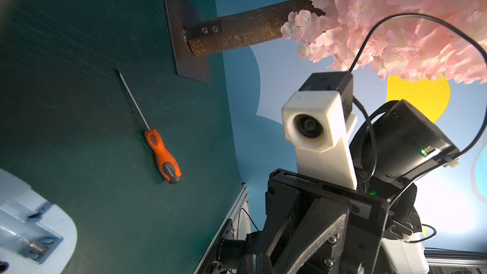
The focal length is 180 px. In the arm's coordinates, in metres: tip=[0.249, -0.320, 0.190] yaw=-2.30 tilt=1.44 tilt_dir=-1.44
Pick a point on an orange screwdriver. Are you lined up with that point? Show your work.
Orange screwdriver: pixel (166, 162)
Spot straight below the gripper: (52, 252)
Error right in the picture ≈ 0.111 m
Error up in the picture ≈ 0.098 m
Picture right, in the arm's axes = (cos(yaw), sin(yaw)) = (cos(-2.30), sin(-2.30)) = (-0.666, -0.746)
Picture up, in the arm's axes = (-sin(yaw), cos(yaw)) = (0.746, -0.666)
Move = error right · picture right + error up · picture up = 0.111 · (-0.666, -0.746) + 0.098 · (0.746, -0.666) = (-0.001, -0.148) m
Target = tip + move = (0.249, -0.320) + (-0.001, -0.148) = (0.248, -0.468) m
Length of the move = √((-0.001)² + (-0.148)²) = 0.148 m
Lined up (within 0.02 m)? 0.148 ≥ 0.02, so no
